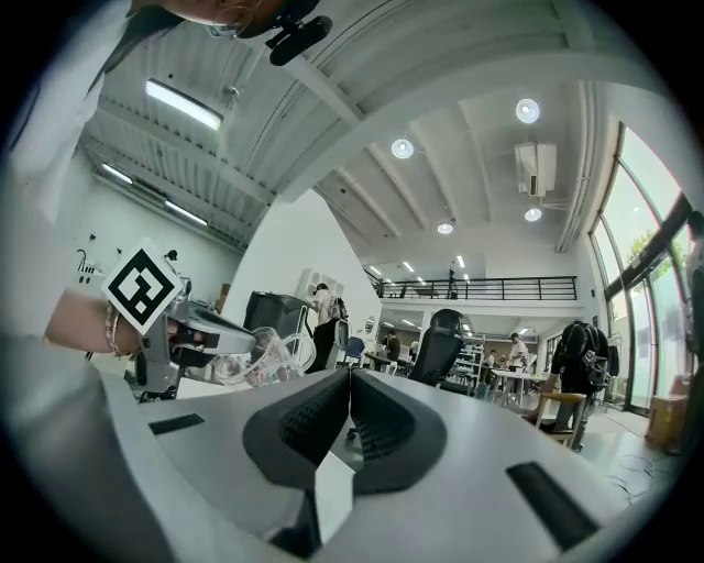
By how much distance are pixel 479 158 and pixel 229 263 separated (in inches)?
314.35

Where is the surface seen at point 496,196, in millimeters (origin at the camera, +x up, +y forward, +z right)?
(3037, 4188, 4913)

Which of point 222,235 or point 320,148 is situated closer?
point 320,148

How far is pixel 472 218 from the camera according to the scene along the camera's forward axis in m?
5.52

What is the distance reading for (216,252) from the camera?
399.2 cm

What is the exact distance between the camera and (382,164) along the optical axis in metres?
4.49

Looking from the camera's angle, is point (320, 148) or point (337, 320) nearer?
point (320, 148)

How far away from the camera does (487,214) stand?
16.618 feet

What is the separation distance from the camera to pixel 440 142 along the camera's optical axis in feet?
11.41

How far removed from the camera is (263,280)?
204.3 cm

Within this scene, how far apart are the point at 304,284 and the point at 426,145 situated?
16.507 ft

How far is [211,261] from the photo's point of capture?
12.855 feet

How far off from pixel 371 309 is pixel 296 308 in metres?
3.42

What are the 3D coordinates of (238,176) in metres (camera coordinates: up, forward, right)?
(1.692, 2.001, -1.778)

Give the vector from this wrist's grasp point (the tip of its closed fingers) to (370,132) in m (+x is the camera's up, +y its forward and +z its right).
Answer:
(1.312, 0.970, 0.152)

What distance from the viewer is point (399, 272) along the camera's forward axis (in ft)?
26.71

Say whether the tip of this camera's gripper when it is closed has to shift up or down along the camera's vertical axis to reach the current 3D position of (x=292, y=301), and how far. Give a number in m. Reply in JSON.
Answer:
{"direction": "down", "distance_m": 0.133}

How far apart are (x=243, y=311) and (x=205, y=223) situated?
330.1cm

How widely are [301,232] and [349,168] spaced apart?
139.03 inches

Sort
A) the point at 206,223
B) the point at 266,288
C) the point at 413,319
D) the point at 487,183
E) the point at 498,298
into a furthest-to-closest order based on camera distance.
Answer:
the point at 413,319 → the point at 498,298 → the point at 487,183 → the point at 206,223 → the point at 266,288

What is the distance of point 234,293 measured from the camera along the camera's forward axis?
5.713ft

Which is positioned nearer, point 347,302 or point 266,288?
point 266,288

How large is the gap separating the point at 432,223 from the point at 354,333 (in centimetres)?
583.3

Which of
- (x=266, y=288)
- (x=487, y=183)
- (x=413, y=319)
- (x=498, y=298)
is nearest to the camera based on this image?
(x=266, y=288)

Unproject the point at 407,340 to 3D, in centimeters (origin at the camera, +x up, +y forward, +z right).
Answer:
(-259.3, 735.5, 257.6)

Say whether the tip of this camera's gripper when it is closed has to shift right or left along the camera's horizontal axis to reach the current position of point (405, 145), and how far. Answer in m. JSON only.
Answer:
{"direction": "right", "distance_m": 1.217}

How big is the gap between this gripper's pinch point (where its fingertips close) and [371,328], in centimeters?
511.7
